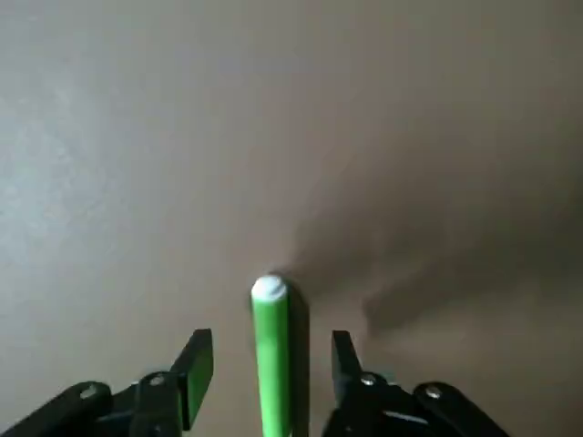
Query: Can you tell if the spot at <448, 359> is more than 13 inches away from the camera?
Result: No.
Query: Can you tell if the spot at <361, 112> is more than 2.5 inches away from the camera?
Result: Yes.
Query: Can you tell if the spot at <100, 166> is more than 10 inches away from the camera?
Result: No.
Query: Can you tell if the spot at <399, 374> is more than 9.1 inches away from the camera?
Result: No.
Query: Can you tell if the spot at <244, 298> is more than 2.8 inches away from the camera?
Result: Yes.
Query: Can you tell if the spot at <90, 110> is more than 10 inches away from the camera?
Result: No.
